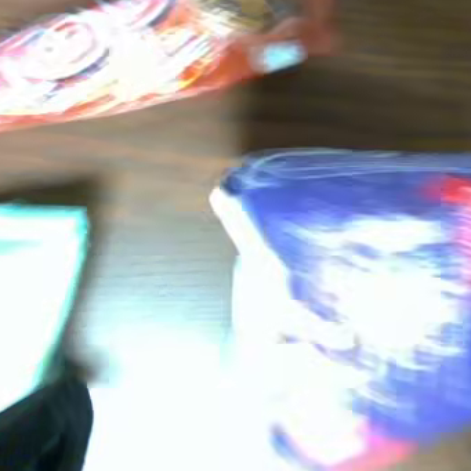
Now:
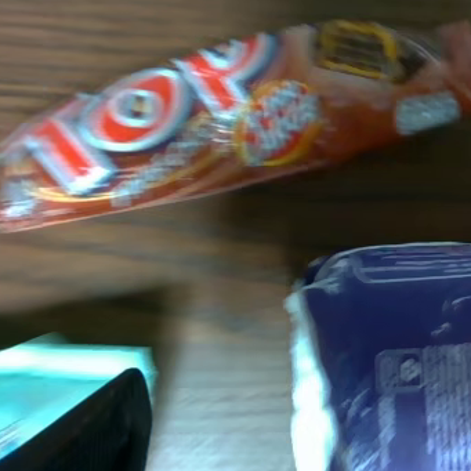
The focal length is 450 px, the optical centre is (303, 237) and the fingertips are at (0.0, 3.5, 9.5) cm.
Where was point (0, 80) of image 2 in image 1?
out of view
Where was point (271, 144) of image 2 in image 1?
[168, 76]
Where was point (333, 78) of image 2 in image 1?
[214, 27]
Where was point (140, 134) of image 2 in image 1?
[62, 65]
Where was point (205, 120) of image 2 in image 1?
[114, 56]
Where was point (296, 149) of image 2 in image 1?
[187, 81]
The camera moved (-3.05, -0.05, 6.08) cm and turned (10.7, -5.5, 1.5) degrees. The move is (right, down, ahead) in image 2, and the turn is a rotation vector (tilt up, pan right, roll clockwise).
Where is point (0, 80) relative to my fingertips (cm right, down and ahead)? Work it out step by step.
In image 1: out of view, so can't triangulate
Depth by eye ≈ 16.1 cm
Right of the camera ≈ -11.0 cm
Down from the camera ≈ -5.7 cm
Offset = (right, down, depth) − fingertips = (-11.0, -5.7, 16.1) − (0.0, 3.5, 9.5) = (-11.0, -9.2, 6.6) cm
Between the fingers? no
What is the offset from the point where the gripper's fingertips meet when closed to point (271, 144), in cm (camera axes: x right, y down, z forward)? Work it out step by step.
In image 1: (168, 76)
Lens distortion: small
With the camera's turn undone = (168, 76) rotated by (-10.7, 5.5, -1.5) degrees = (216, 171)
Disparity in x = 216 − 271 = -55 px
Pixels from centre = 216 − 303 = -87 px
Depth = (focal length × move right − pixels from centre × move ahead) ÷ disparity = (450 × (-3.05) − (-87) × 6.08) ÷ (-55) = (-1372.5 − (-528.96)) ÷ (-55) = -843.54 ÷ (-55) = 15.3 cm
Right of the camera = (x − centre x) × depth ÷ focal length = (271 − 303) × 15.3 ÷ 450 = -1.1 cm
Down from the camera = (y − centre y) × depth ÷ focal length = (144 − 237) × 15.3 ÷ 450 = -3.2 cm
Offset = (right, down, depth) − fingertips = (-1.1, -3.2, 15.3) − (0.0, 3.5, 9.5) = (-1.1, -6.7, 5.8) cm
Between the fingers? no
